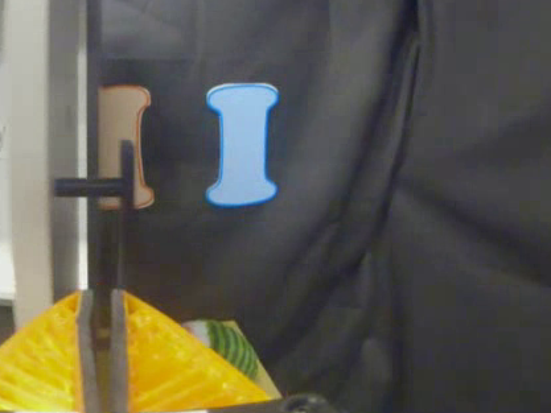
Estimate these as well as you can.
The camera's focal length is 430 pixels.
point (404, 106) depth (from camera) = 36.3 in
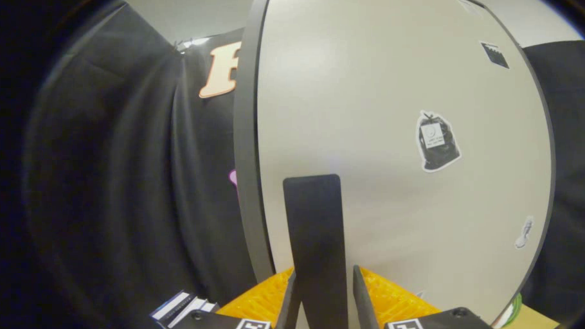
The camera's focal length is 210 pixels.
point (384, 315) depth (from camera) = 2.3 in
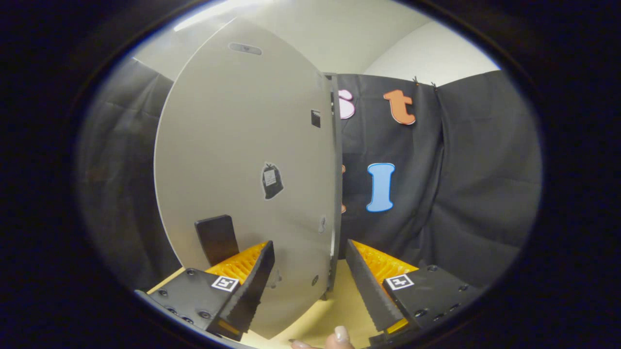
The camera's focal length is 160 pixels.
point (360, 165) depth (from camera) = 29.7 in
